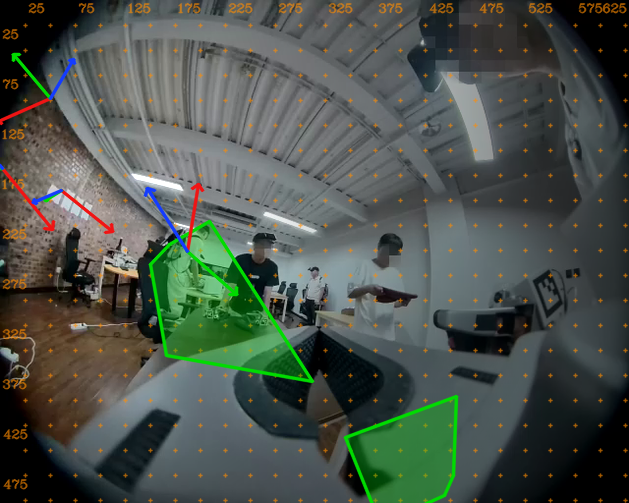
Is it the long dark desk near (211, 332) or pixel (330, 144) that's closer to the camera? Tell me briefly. Should be the long dark desk near (211, 332).
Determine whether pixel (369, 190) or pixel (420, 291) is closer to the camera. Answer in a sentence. That would be pixel (420, 291).
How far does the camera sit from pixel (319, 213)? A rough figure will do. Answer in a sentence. Its depth is about 3.7 m.
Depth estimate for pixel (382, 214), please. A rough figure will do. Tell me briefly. Estimated at 2.8 m.
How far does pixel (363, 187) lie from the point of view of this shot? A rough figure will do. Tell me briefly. 2.5 m.
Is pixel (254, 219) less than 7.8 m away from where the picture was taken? yes
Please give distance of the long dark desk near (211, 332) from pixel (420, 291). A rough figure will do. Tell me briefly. Close to 2.5 m.
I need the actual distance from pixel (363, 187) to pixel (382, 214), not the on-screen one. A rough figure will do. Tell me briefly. About 0.7 m apart.
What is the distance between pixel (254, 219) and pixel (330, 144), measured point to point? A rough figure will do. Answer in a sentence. I'd say 3.5 m.
